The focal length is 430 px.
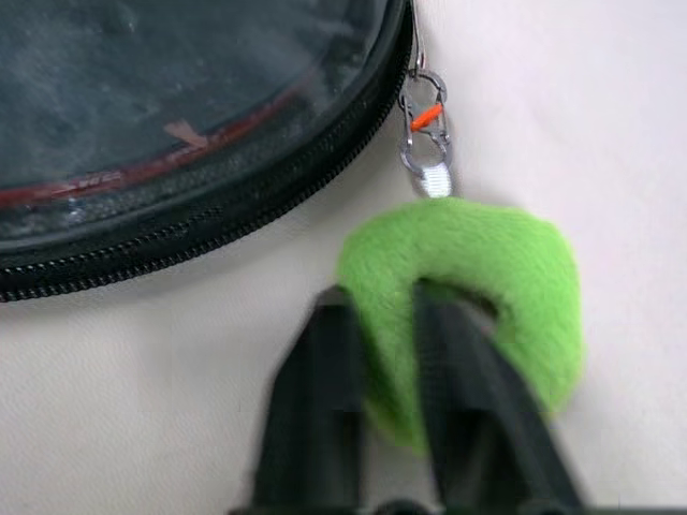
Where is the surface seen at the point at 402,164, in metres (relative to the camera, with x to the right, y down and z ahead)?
(0.017, -0.025, 0.114)

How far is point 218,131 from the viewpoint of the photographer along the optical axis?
0.09 meters

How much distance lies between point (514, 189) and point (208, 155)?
0.282 ft

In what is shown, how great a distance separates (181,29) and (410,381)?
3.96 inches

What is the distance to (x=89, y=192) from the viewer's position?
0.273 ft

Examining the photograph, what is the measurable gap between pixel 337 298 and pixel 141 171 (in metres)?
0.05

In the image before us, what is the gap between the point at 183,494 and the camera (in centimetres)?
8.7

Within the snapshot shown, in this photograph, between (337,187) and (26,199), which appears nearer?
(26,199)

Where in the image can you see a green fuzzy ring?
(472, 269)

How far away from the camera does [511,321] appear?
92 millimetres

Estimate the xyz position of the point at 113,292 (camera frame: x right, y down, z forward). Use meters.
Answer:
(-0.048, 0.007, 0.089)

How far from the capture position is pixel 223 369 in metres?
0.10

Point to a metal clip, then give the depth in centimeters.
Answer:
(425,134), 11.9 centimeters

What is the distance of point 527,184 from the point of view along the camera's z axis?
125mm

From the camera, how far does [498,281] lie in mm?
92

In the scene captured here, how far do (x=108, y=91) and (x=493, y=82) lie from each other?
4.41 inches

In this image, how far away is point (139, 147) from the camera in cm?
9.0
